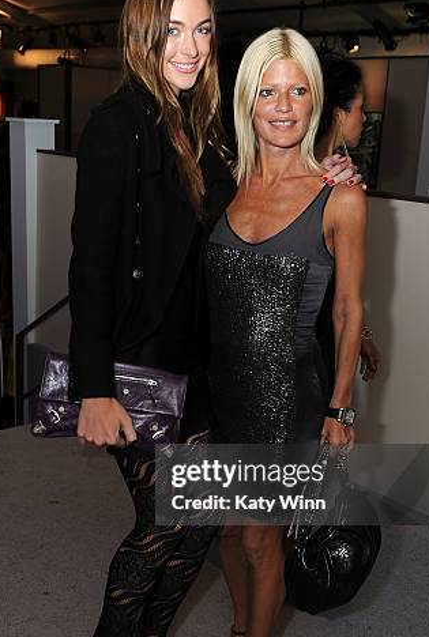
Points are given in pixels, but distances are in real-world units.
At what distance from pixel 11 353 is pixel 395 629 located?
12.8ft

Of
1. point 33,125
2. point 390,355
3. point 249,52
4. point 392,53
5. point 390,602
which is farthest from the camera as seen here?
point 392,53

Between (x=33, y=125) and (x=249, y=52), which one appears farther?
(x=33, y=125)

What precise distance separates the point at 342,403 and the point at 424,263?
51.0 inches

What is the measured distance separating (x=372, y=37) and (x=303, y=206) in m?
10.6

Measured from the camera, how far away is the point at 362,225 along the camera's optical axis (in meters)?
1.48

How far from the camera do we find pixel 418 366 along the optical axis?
2.80 meters

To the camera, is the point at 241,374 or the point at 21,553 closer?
the point at 241,374

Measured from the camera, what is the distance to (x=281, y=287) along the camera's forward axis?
4.91 feet

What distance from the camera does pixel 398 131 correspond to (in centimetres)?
943

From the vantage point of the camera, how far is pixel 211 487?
65.7 inches

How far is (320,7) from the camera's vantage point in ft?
32.4

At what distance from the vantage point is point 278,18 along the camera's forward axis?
11051 millimetres

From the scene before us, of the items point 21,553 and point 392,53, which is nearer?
point 21,553

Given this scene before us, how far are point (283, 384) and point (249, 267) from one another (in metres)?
0.25

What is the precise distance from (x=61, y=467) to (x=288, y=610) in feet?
3.93

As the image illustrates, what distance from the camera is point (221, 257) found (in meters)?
1.52

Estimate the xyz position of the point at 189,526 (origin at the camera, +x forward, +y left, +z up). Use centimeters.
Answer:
(163, 5, -45)

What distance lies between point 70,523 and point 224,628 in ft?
2.43

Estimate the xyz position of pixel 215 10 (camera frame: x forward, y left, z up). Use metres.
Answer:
(1.47, 0.00, 0.59)

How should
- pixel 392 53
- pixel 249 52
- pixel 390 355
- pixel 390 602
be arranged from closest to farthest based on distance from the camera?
pixel 249 52
pixel 390 602
pixel 390 355
pixel 392 53

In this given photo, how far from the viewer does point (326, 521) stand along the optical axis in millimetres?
1682

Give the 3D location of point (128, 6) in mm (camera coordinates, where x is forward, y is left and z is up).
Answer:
(1397, 156, 566)
